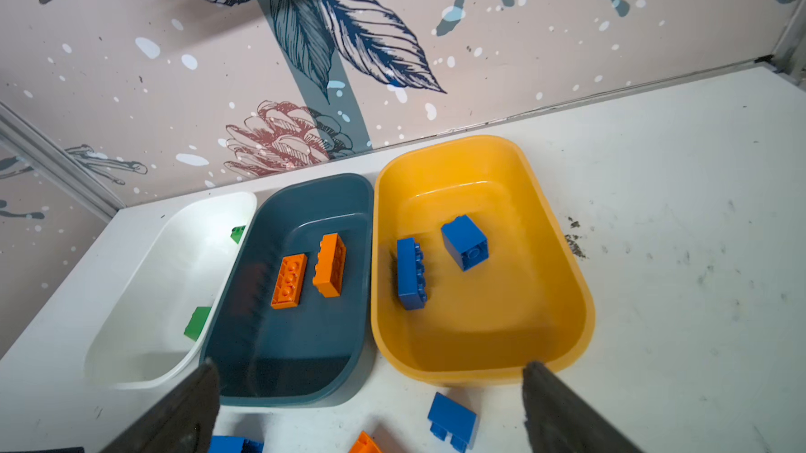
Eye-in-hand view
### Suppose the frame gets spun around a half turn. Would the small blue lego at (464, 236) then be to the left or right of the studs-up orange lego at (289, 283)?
left

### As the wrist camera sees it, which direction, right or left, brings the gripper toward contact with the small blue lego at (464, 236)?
right

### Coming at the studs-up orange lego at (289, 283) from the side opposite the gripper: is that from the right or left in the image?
left

